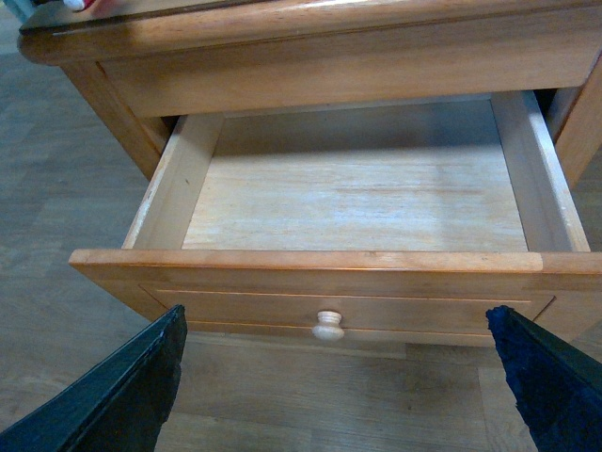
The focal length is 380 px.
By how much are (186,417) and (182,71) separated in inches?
20.38

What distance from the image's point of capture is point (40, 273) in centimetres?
81.7

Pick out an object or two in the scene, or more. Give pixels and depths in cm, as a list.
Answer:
- drawer (357,268): 23.0 cm
- knob (328,325): 28.3 cm

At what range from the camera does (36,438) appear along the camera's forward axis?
57 mm

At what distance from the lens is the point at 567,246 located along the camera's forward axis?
10.22 inches

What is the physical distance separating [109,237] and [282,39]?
72.3 centimetres

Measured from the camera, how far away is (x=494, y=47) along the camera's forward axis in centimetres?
25.6

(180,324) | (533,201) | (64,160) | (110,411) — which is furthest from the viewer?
(64,160)

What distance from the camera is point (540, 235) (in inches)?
12.02

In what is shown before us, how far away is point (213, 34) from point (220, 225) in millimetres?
197

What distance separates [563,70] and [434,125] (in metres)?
0.17

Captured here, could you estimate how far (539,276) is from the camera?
8.36 inches

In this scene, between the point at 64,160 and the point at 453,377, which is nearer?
the point at 453,377

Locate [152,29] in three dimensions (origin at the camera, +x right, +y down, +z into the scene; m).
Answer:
(-0.106, -0.143, 0.264)

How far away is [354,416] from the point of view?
54.6 cm

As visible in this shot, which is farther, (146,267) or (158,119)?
(158,119)

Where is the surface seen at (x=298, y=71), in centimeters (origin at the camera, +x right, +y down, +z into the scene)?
(-0.2, -12.3, 28.9)

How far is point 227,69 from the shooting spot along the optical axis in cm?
29.4
